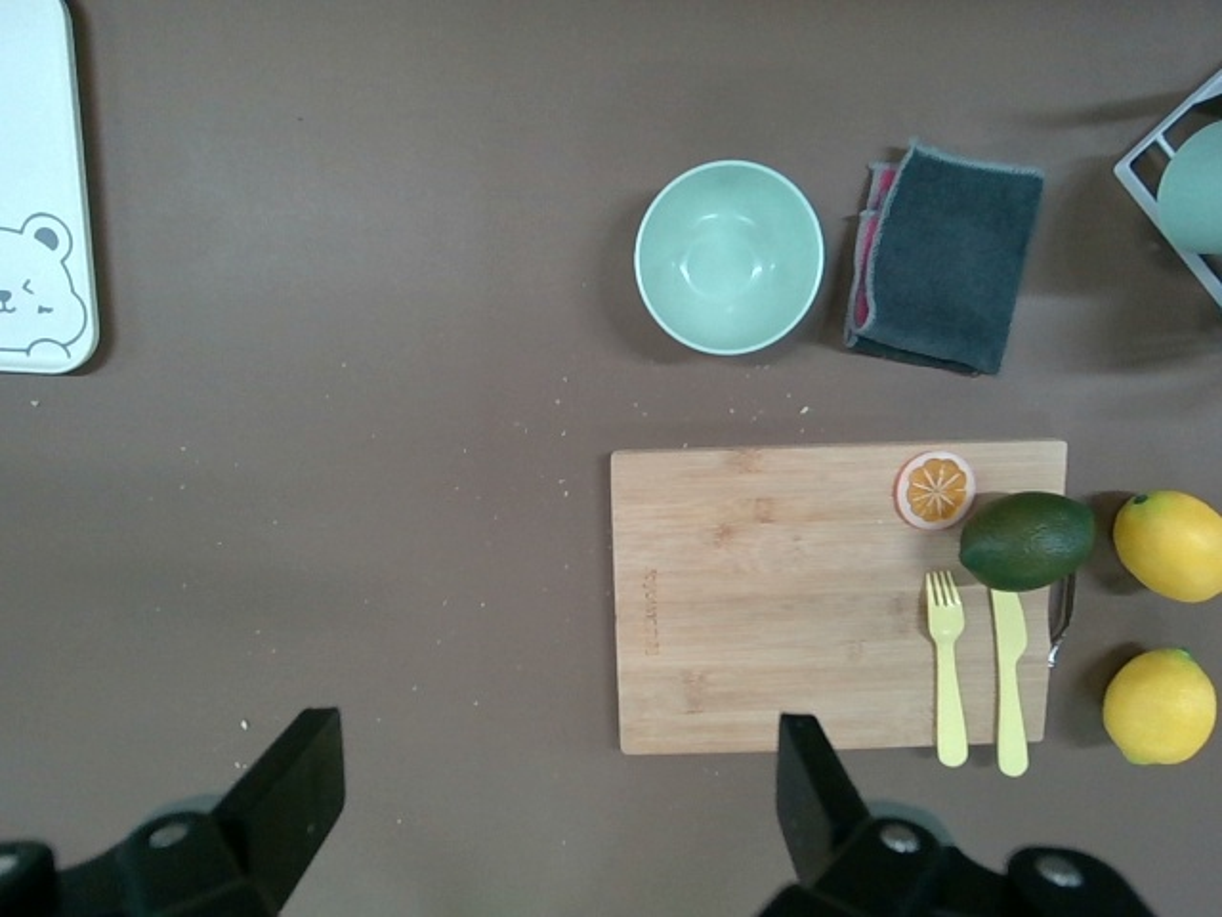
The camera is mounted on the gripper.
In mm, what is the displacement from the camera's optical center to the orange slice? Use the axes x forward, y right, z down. (526, 229, 17)
